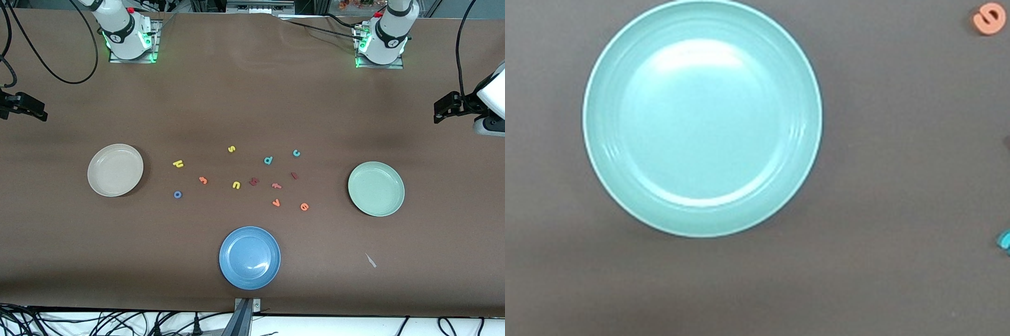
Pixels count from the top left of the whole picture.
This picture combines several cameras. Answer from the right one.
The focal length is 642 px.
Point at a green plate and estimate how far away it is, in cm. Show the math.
Position in the image: (705, 116)
Edge pixels: (581, 117), (823, 117)
Size in pixels = 823 − 581 = 242 px
Real size ≈ 19.9 cm
Distance from the camera = focal length × real size / size in pixels = 642 × 19.9 / 242 = 52.8 cm
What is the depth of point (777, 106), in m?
0.54
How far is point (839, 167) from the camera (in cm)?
56.0
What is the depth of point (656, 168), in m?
0.55
